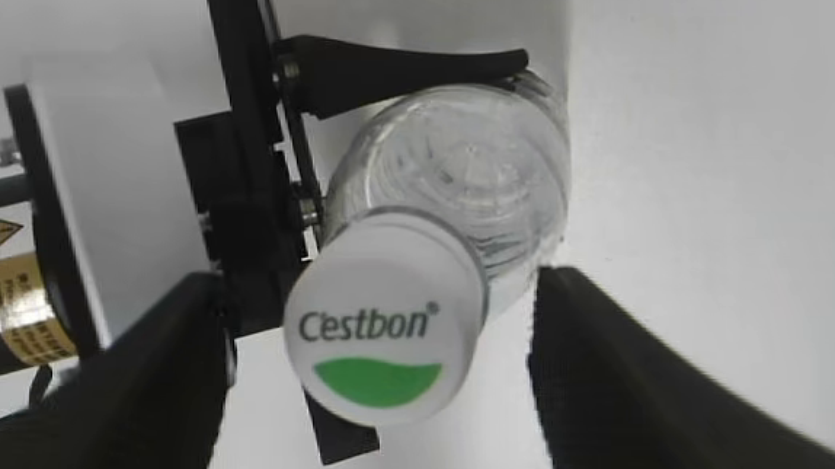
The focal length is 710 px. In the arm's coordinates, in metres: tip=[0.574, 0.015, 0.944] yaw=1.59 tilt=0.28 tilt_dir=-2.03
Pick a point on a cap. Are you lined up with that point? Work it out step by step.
Cap: at (384, 340)
Where the gripper would land: (380, 322)
Offset right in the image: about 0.003 m
Offset up in the image: about 0.001 m
Image right, in the arm's axes = (cos(yaw), sin(yaw)) = (cos(1.59), sin(1.59)) = (-0.019, 1.000)
Image up, in the arm's axes = (-sin(yaw), cos(yaw)) = (-1.000, -0.019)
Move = offset right * image right + offset up * image up = 0.003 * (-0.019, 1.000) + 0.001 * (-1.000, -0.019) = (-0.001, 0.003) m
Goal = tip + move = (0.574, 0.015) + (-0.001, 0.003) = (0.573, 0.018) m
Length of the move = sqrt((-0.001)^2 + 0.003^2) = 0.003 m
Lined up (within 0.02 m)? 0.003 < 0.02, so yes
